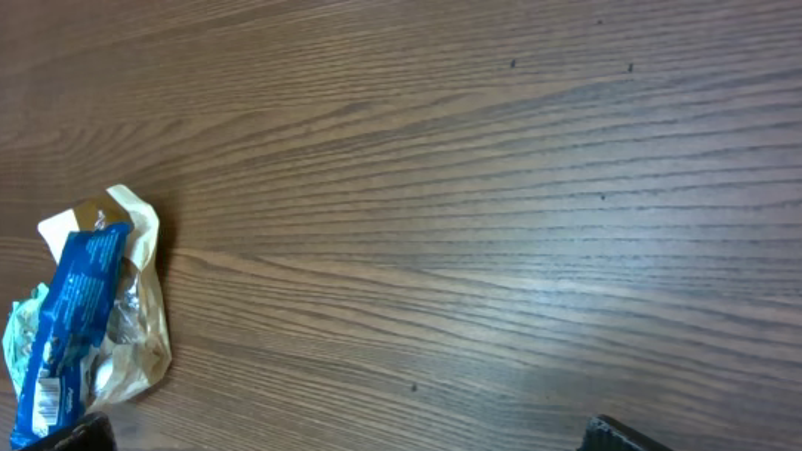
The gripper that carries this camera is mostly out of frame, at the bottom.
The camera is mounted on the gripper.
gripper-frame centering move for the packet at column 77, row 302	left 8.3 inches; down 4.4 inches
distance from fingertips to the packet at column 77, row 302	13.6 inches
